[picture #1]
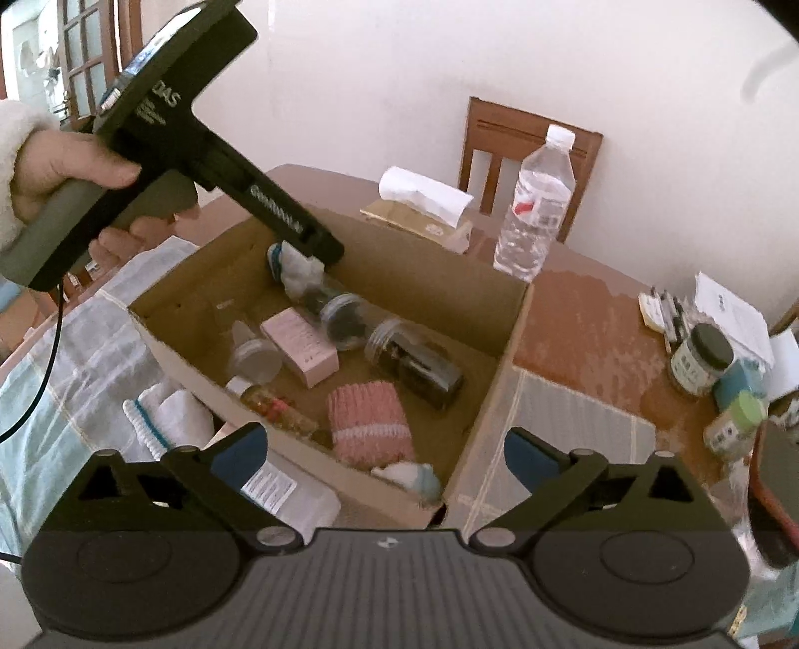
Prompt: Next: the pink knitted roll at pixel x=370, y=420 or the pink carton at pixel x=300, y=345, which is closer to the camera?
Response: the pink knitted roll

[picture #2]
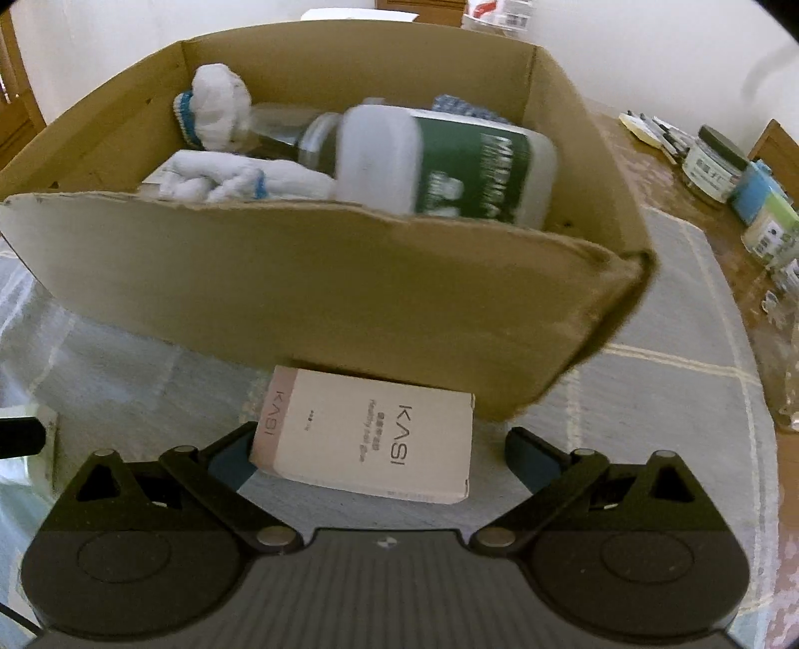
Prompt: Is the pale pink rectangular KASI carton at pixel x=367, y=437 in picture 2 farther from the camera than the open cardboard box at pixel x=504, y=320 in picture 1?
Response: no

